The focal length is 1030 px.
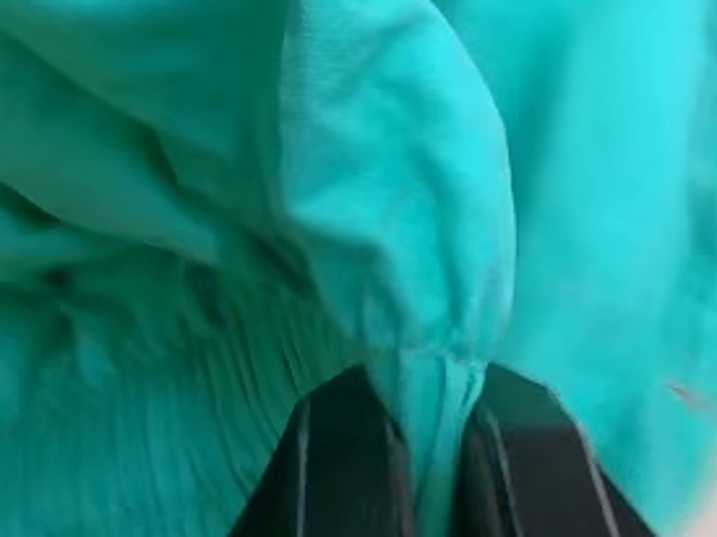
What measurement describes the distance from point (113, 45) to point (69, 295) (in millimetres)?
65

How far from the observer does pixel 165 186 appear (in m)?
0.121

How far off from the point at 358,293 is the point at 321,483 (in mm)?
19

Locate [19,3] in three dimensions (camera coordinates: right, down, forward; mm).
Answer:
(-34, -27, 104)

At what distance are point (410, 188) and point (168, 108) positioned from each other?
0.110 feet

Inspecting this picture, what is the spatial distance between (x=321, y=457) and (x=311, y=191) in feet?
0.081

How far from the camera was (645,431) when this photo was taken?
0.603 ft

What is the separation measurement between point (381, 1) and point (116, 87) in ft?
0.112

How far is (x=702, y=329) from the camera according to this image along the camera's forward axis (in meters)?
0.196

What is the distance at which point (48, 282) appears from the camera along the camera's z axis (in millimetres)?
160

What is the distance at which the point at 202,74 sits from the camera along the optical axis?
0.333ft

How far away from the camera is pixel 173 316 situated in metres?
0.140

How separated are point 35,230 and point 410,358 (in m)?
0.088

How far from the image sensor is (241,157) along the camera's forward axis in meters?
0.105

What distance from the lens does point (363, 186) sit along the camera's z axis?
0.281 ft

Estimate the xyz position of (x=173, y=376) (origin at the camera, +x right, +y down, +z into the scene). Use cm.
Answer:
(-2.5, 1.5, 13.9)

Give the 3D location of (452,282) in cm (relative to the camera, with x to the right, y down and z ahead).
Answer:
(0.7, 0.1, 8.2)

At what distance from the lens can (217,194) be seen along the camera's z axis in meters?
0.114
